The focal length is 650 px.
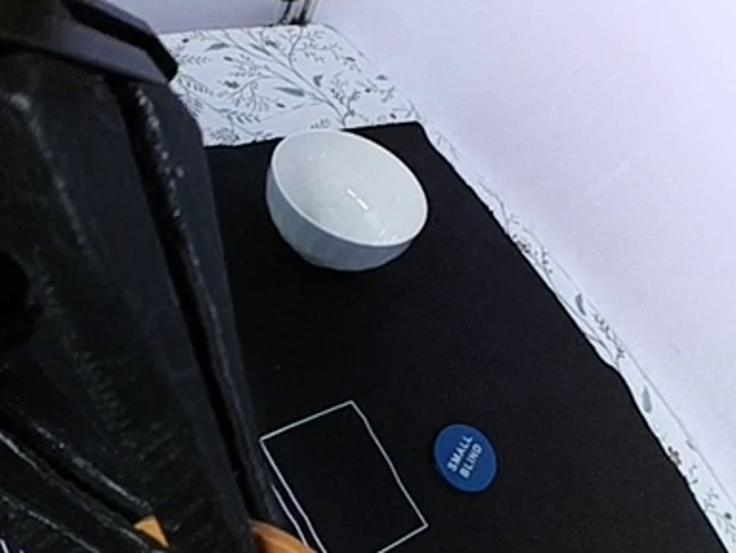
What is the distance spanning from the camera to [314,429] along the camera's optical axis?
0.39 metres

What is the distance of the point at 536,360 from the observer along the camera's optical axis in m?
0.51

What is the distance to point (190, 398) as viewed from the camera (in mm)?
73

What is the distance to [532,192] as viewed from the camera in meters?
0.62

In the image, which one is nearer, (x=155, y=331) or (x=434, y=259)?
(x=155, y=331)

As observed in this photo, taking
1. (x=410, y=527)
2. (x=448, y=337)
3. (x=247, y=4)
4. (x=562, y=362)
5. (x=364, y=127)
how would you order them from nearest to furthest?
1. (x=410, y=527)
2. (x=448, y=337)
3. (x=562, y=362)
4. (x=364, y=127)
5. (x=247, y=4)

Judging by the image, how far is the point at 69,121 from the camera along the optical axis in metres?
0.06

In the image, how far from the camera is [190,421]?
7.2 centimetres

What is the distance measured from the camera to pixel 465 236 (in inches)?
22.70

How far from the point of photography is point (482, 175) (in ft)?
2.14

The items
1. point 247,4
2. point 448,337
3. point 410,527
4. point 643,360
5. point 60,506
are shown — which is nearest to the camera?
point 60,506

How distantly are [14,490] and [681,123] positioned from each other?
0.54m

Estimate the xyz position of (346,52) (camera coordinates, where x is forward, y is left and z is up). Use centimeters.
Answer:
(72.2, 2.0, 25.7)

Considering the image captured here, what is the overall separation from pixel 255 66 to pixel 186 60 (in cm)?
7.2

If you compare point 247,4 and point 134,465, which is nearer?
point 134,465

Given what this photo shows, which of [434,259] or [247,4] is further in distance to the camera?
[247,4]

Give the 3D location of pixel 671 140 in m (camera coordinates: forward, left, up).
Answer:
(0.497, -0.254, 0.115)

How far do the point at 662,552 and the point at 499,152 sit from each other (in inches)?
15.51

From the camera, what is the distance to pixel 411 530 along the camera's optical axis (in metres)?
0.38

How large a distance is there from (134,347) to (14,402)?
40 millimetres

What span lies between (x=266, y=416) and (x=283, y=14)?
22.48 inches

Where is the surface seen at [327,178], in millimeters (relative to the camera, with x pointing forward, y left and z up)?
(501, 30, 75)

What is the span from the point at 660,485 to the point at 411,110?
0.45 m
